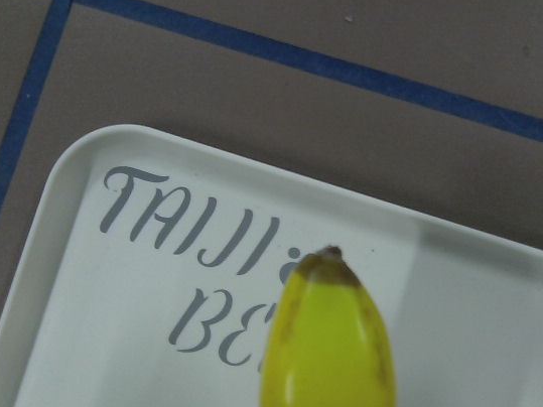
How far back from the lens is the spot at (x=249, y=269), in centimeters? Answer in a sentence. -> I'd say 20 centimeters.
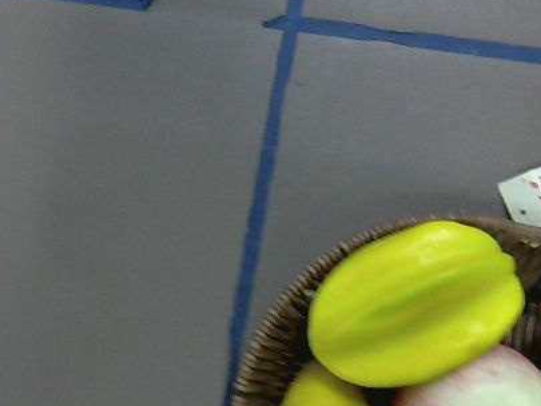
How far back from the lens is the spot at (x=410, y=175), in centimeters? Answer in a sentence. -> I'd say 38 centimeters.
